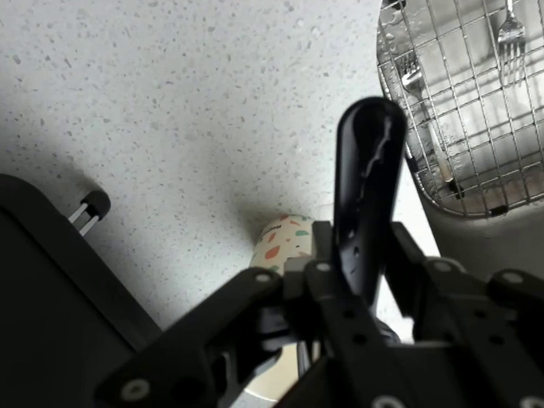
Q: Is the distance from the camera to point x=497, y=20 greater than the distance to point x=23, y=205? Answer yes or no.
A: Yes.
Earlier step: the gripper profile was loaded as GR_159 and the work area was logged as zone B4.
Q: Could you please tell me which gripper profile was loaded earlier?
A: GR_159
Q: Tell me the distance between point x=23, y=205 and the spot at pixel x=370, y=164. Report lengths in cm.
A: ~20.8 centimetres.
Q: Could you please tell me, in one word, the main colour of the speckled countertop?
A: White
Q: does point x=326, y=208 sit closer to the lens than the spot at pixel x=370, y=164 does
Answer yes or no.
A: No.
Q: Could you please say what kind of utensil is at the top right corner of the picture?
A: A metal fork
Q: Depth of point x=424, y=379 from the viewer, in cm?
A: ~8.5 centimetres.
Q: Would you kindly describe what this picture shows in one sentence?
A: A black gripper is above a speckled countertop, with a patterned cup below it and a wire rack with metal utensils at a sink.
